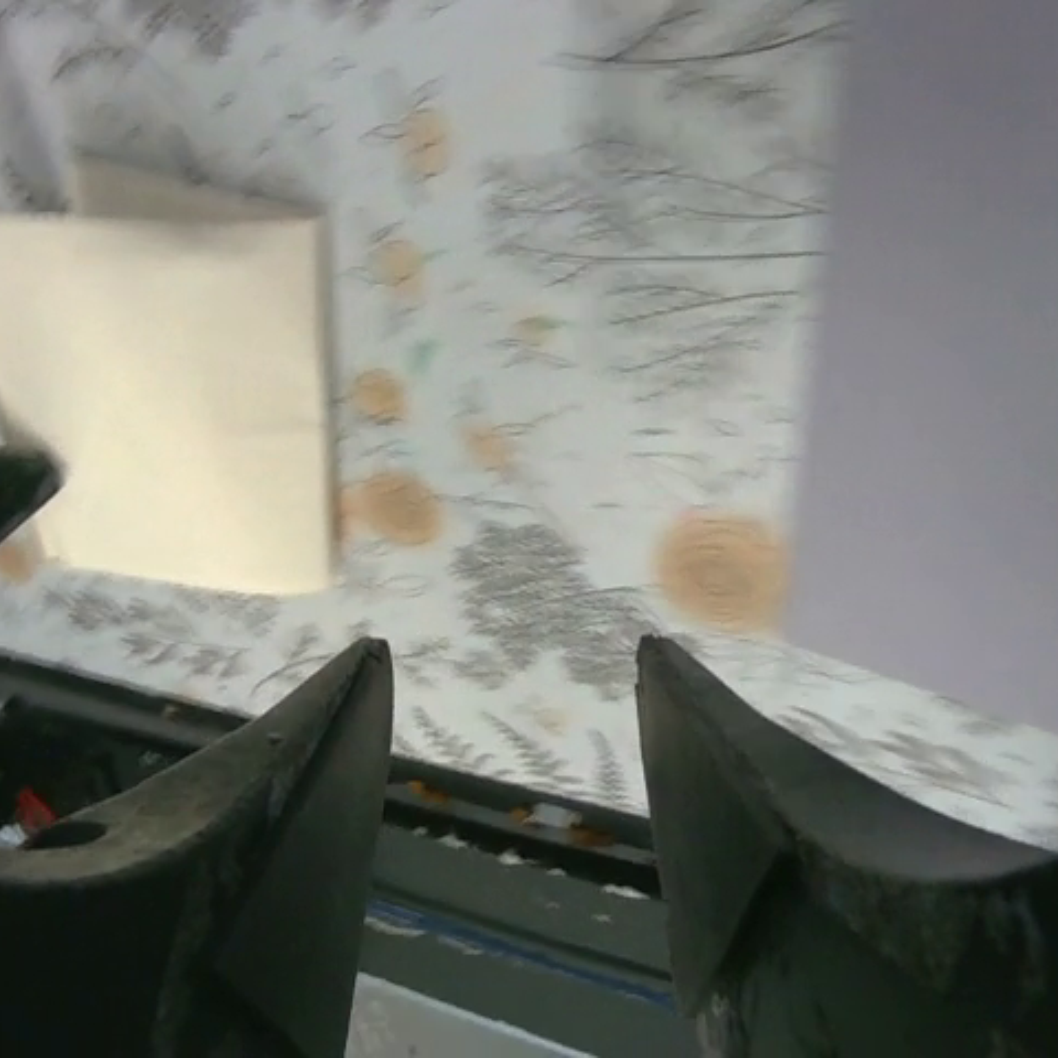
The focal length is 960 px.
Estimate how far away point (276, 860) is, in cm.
8.2
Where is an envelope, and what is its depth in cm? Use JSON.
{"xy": [142, 298], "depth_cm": 28.4}
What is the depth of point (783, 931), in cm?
6.8
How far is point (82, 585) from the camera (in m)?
0.41
